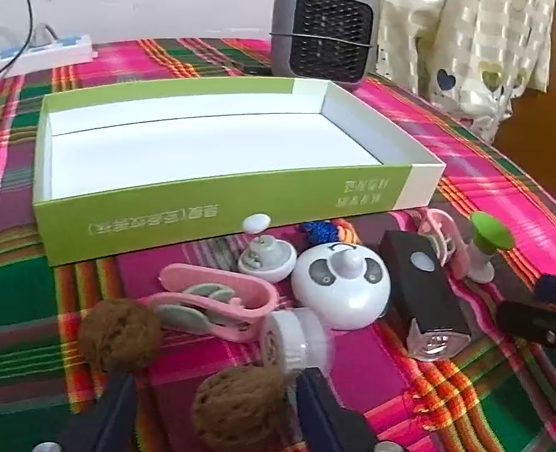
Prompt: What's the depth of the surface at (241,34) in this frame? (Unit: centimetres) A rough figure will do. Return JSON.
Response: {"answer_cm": 65}

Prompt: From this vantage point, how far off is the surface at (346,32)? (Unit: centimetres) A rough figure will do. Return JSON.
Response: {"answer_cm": 37}

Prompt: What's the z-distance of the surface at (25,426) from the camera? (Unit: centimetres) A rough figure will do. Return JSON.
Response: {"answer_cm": 9}

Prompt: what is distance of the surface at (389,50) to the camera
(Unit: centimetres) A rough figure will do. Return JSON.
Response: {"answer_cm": 76}

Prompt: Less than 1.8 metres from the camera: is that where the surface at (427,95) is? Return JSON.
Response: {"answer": true}

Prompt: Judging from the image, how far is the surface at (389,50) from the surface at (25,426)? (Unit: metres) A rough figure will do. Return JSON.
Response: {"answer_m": 0.87}

